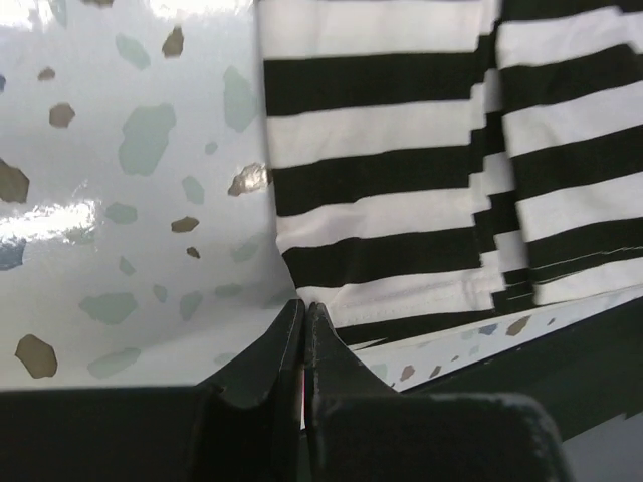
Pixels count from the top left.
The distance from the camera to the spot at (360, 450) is 3.0 cm.
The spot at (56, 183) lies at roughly 13.4 cm from the camera.
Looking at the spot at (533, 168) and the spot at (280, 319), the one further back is the spot at (533, 168).
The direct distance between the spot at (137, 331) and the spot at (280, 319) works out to 8.0 cm.
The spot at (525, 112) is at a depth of 17.7 cm.
